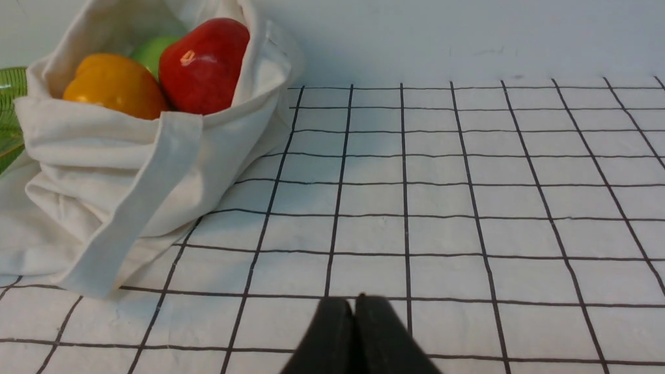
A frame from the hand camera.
| flat cloth strap pixel | x=132, y=209 |
| pixel x=413, y=243 depth value (centimeters) | 38.8 |
| bag (x, y) | x=100, y=158 |
